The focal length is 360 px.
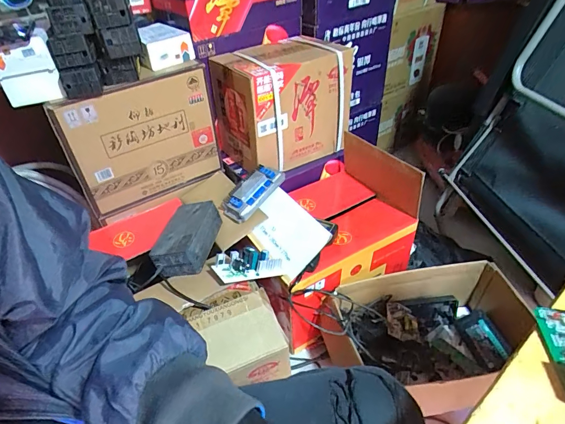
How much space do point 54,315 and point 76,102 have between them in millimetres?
646

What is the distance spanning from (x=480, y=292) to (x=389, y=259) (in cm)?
24.1

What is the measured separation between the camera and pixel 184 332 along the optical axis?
292 millimetres

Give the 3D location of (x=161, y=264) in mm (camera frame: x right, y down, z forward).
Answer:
(-266, 114, 765)

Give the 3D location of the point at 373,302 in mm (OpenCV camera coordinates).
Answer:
(218, 221, 898)

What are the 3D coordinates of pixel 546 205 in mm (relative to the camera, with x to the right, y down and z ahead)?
(593, -15, 865)

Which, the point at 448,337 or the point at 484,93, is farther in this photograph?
the point at 484,93

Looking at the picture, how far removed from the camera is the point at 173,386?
249mm

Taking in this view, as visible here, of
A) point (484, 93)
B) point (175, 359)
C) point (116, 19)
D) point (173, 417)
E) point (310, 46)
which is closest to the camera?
point (173, 417)

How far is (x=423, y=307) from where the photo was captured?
3.141ft

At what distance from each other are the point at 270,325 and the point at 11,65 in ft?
2.39

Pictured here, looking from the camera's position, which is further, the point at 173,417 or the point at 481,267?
the point at 481,267

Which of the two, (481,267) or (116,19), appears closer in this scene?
(116,19)

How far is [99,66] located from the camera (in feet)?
2.48

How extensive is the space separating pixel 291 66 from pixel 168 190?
47.1 cm

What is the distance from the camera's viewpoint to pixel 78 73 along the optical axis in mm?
712

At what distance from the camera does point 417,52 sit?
57.45 inches

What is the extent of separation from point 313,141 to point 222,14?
0.40m

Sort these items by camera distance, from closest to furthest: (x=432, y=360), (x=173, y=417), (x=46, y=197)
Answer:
(x=173, y=417), (x=46, y=197), (x=432, y=360)

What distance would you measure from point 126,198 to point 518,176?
1.00m

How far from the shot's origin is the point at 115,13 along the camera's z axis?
70.9 centimetres

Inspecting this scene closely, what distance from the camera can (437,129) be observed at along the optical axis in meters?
1.49

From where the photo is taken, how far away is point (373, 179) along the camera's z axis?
0.99m
